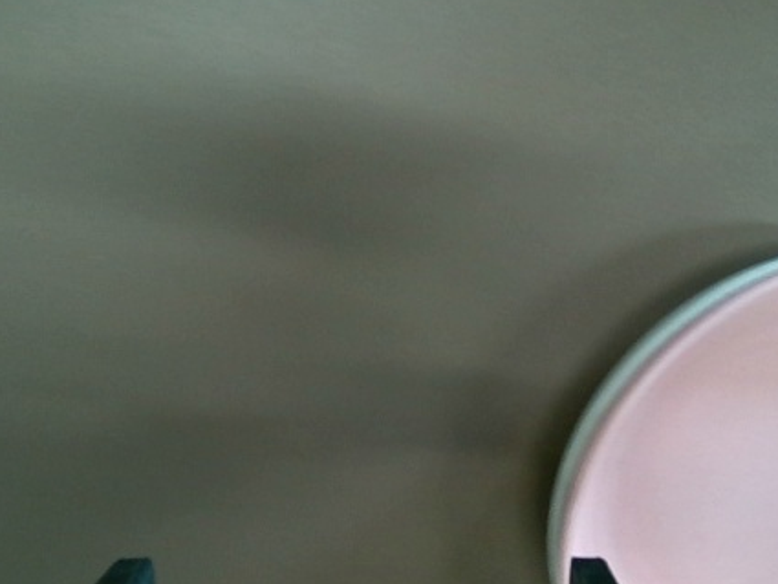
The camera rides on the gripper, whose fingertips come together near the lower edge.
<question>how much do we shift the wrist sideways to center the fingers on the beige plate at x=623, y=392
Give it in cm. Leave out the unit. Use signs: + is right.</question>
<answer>8.3</answer>
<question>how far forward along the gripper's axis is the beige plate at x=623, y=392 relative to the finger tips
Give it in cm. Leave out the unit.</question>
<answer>7.9</answer>
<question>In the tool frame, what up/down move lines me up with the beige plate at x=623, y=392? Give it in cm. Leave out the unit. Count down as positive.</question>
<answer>-2.6</answer>
